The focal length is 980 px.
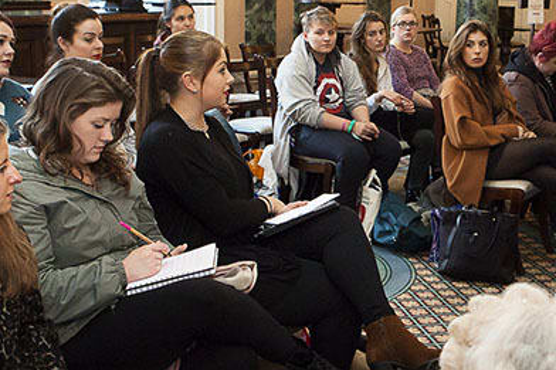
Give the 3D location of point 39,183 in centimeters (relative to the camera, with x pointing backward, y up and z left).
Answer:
(-289, 0, 67)

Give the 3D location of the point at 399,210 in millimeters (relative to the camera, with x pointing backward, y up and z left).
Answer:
(-5732, -151, -716)

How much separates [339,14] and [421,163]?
7.41m

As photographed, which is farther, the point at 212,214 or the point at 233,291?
the point at 212,214

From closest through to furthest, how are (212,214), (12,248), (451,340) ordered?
(451,340) → (12,248) → (212,214)

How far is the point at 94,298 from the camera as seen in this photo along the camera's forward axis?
8.99 feet

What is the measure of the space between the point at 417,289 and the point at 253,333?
2142mm

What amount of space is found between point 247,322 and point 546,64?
3.44 metres

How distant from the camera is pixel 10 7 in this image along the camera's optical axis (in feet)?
29.5

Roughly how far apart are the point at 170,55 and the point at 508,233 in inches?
85.7

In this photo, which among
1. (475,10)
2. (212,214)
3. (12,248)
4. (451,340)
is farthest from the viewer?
(475,10)

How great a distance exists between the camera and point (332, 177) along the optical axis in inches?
214

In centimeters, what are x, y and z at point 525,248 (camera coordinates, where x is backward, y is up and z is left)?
(-564, -38, -146)

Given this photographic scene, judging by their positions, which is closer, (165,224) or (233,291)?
(233,291)

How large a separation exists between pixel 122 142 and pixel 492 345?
133 inches

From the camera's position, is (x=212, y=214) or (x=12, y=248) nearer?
(x=12, y=248)

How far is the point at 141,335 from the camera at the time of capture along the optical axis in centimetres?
271

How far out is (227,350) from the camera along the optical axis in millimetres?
2833

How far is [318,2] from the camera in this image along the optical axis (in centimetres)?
1290

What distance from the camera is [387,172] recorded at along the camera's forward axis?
5.78 metres

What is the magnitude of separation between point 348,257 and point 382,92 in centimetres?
308

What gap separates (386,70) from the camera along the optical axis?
264 inches

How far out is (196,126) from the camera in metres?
3.52
